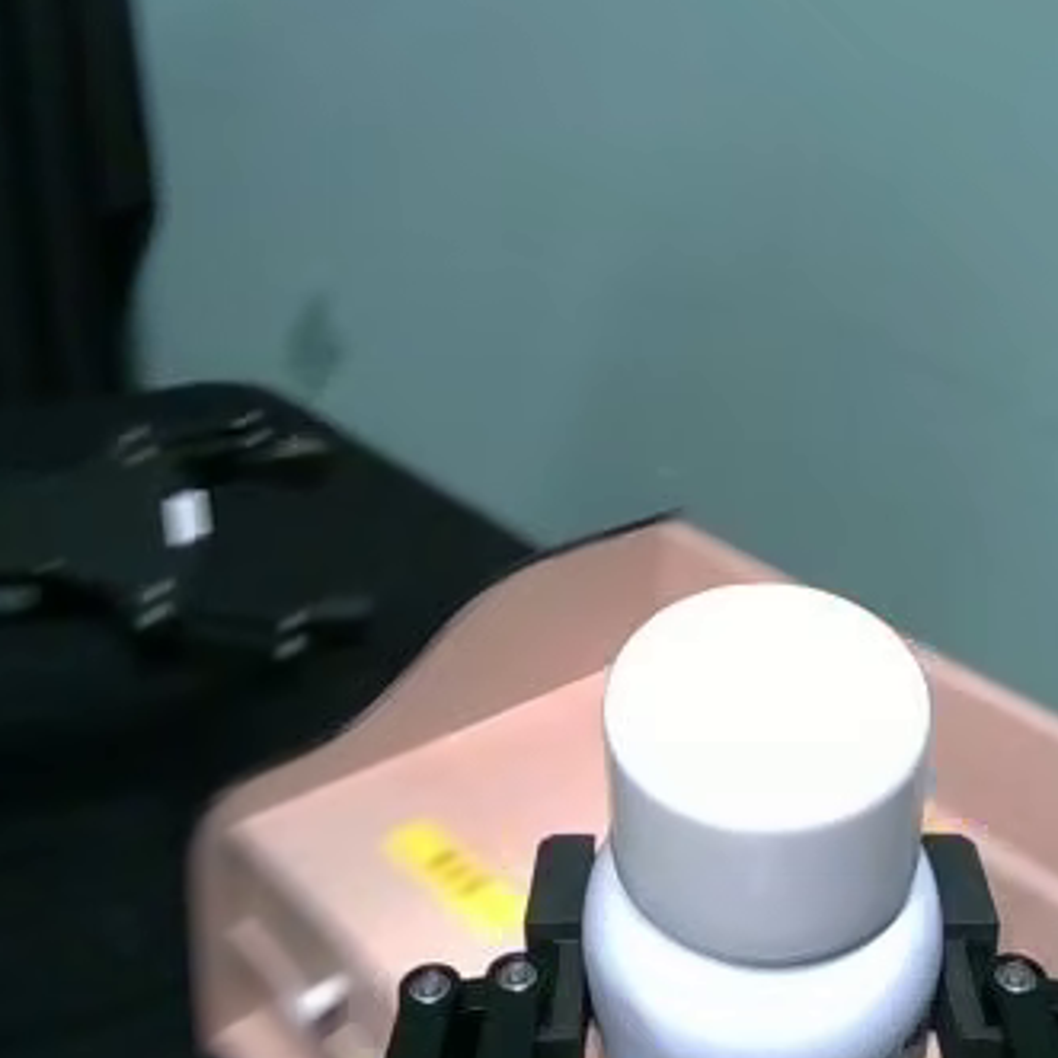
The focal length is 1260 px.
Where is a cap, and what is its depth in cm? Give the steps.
Location: (765, 707)
Edge pixels: (767, 586), (767, 960)
Span in the image = 960 - 586 = 374 px
Real span ≈ 4.0 cm
Distance from the camera = focal length × real span / span in the image = 1260 × 4.0 / 374 = 13.5 cm
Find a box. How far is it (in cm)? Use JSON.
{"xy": [369, 861], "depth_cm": 35.5}
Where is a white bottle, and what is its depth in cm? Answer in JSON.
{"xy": [759, 902], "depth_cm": 12.5}
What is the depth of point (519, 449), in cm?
74.2
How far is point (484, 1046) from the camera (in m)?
0.131
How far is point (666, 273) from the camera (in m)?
0.632
